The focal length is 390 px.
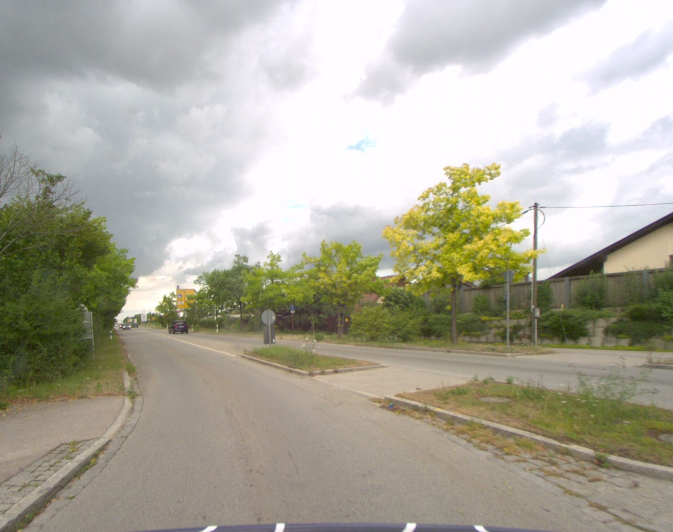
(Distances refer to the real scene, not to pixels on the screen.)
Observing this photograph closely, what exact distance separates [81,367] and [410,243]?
1284 cm

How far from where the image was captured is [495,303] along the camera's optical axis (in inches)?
934

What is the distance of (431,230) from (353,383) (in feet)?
33.1

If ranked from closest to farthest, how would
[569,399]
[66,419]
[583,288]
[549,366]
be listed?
[66,419] < [569,399] < [549,366] < [583,288]

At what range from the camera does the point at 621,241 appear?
33.6 metres

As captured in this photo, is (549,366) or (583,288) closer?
(549,366)

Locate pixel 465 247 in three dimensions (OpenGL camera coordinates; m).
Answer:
(4.33, 0.53, -14.57)

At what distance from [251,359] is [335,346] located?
7145mm

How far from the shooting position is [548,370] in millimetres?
10388

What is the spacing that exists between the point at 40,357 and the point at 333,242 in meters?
18.3

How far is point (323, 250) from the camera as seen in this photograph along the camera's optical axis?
2437cm

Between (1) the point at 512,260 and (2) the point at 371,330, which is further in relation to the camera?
(2) the point at 371,330

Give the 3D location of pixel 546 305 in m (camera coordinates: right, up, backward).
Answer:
(10.18, -2.10, -20.87)

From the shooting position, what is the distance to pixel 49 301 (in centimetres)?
913

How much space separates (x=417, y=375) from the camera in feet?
31.8

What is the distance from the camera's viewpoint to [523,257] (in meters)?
14.6

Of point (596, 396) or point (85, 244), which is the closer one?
point (596, 396)

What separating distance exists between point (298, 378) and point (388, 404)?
144 inches

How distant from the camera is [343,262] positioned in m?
22.4

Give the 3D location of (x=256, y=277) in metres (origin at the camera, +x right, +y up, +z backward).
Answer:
(-7.07, -1.02, -32.94)

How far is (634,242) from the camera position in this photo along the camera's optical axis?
33.8m

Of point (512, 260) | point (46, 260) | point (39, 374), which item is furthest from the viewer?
point (512, 260)

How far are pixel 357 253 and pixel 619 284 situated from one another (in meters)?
12.5
